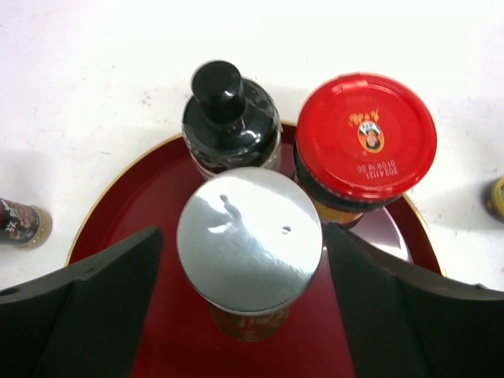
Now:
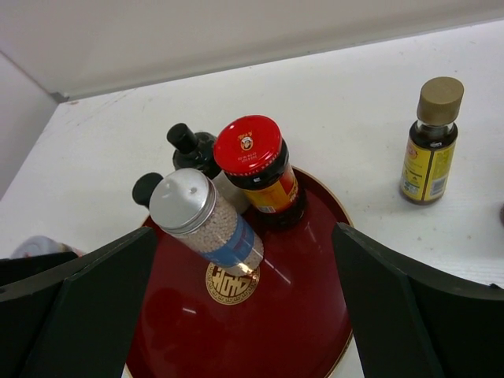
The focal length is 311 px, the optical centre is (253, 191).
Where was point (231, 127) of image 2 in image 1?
[335, 91]
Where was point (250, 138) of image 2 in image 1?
[376, 127]
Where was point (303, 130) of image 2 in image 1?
hidden
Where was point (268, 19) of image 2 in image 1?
out of view
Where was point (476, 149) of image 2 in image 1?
out of view
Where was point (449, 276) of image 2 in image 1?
on the gripper
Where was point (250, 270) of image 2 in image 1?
hidden
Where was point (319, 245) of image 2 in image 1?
hidden
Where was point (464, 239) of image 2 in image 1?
out of view
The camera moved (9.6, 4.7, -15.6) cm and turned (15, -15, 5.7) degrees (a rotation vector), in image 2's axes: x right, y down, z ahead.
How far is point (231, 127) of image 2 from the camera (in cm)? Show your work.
Match in image 1: (335, 91)
Lens distortion: small
With the camera's turn undone = (335, 91) rotated by (-15, 15, -5.7) degrees = (416, 158)
Shift in x = 416 - 231 = 185 px
Pixels from centre = 416 - 253 = 163 px
Depth = (focal length * move right - pixels from centre * move ahead) / shift = (311 * 9.6 - 163 * (-15.6)) / 185 = (2985.6 - (-2542.8)) / 185 = 5528.4 / 185 = 29.9 cm
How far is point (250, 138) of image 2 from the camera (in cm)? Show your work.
Match in image 1: (376, 127)
Lens distortion: small
With the camera's turn undone = (376, 127) rotated by (-15, 15, -5.7) degrees = (475, 189)
Shift in x = 475 - 250 = 225 px
Pixels from centre = 475 - 253 = 222 px
Depth = (focal length * move right - pixels from centre * move ahead) / shift = (311 * 9.6 - 222 * (-15.6)) / 225 = (2985.6 - (-3463.2)) / 225 = 6448.8 / 225 = 28.7 cm
